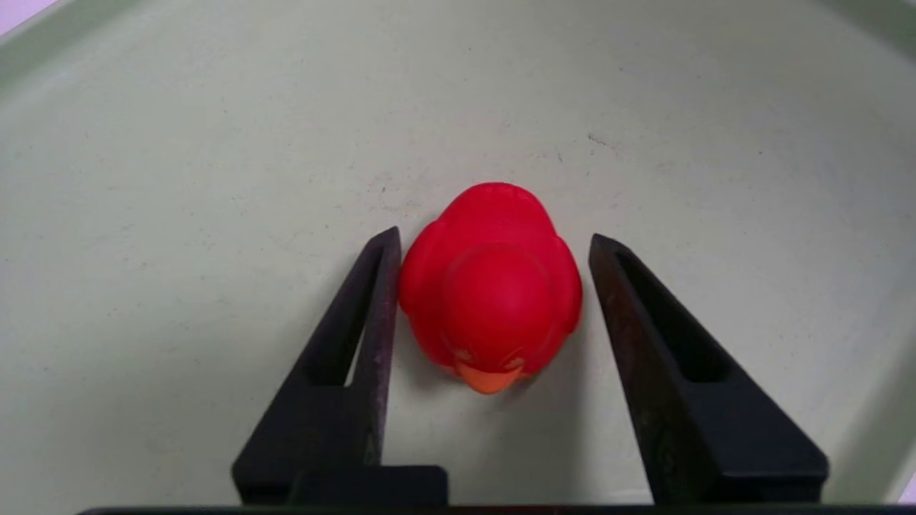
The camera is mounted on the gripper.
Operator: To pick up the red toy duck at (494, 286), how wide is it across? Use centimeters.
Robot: It measures about 4.7cm.
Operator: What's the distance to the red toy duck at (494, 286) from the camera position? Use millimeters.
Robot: The red toy duck at (494, 286) sits about 100mm away.
